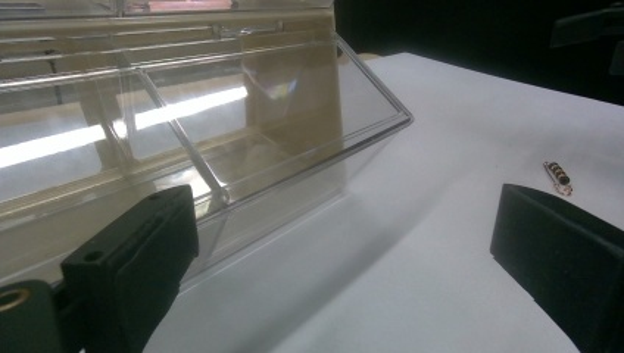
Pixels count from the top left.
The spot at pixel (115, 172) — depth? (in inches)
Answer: 9.8 in
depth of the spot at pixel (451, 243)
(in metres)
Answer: 0.221 m
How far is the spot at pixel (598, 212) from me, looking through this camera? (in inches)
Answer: 10.2 in
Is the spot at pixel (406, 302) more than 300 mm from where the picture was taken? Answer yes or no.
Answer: No
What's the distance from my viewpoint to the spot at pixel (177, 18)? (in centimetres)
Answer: 15.3 cm
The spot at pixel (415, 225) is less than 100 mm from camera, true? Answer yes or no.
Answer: No
